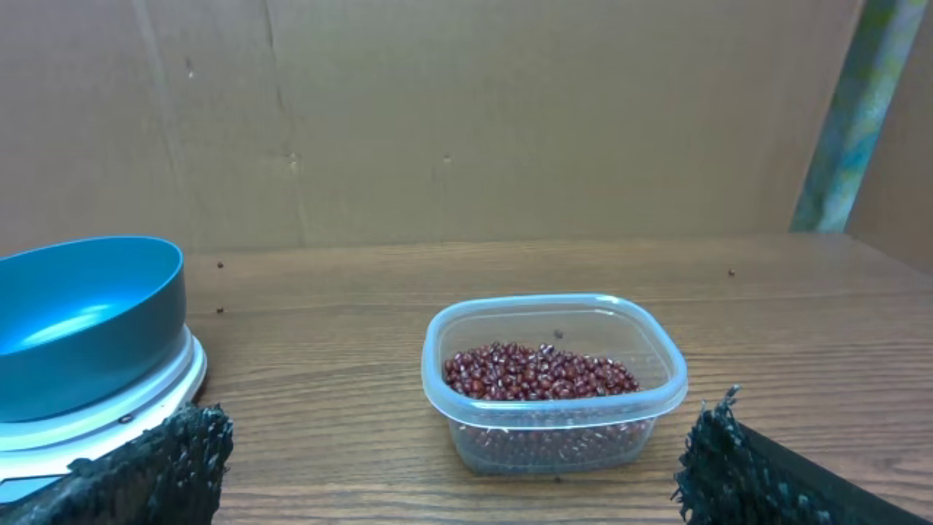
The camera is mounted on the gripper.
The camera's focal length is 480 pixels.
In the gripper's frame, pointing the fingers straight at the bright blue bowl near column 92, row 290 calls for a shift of 313mm left and 116mm down.
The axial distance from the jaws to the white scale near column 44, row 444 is 142mm.
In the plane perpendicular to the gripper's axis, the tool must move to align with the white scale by 258mm left and 151mm down.
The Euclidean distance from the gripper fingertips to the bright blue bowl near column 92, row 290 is 431mm.
